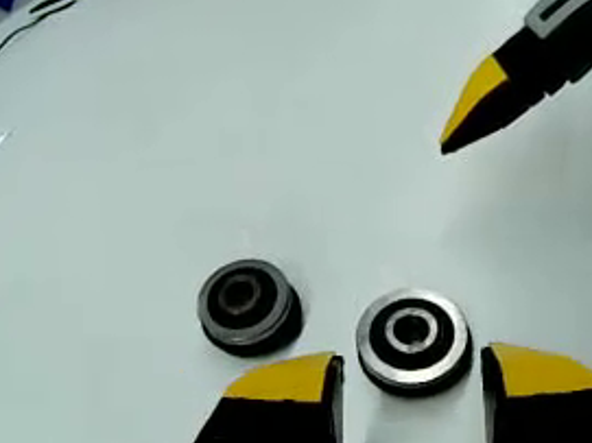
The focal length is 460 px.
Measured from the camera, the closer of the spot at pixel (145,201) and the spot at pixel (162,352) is the spot at pixel (162,352).
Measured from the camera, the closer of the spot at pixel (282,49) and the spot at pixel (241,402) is the spot at pixel (241,402).
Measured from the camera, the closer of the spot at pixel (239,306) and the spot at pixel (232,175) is the spot at pixel (239,306).
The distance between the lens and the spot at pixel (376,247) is 22.0 cm.
